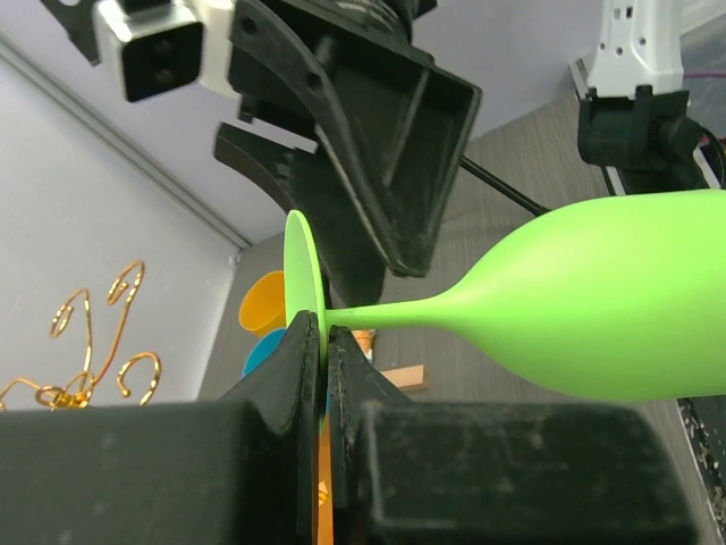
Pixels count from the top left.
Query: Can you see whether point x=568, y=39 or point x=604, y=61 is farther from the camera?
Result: point x=568, y=39
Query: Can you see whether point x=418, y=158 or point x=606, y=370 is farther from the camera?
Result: point x=418, y=158
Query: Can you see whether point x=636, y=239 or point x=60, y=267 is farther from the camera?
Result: point x=60, y=267
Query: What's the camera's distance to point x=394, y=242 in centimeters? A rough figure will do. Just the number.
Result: 18
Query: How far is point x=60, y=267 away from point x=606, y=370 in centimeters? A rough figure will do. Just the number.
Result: 82
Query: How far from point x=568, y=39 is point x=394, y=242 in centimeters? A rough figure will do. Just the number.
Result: 70
